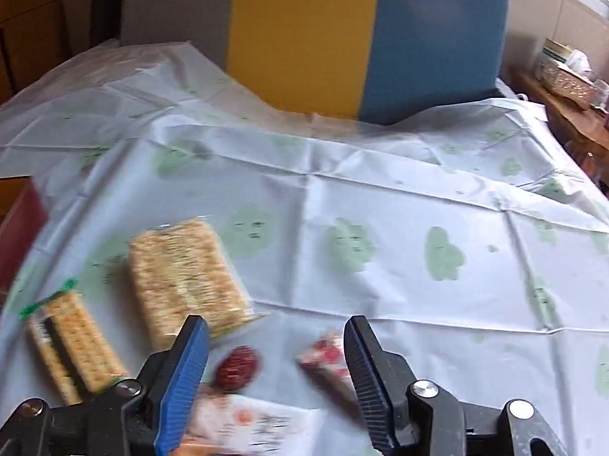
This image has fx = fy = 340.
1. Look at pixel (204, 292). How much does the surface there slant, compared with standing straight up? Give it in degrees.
87
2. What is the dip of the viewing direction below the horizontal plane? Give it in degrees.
46
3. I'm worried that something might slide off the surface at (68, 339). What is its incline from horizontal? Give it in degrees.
2
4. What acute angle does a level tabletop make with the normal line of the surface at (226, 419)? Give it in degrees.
80
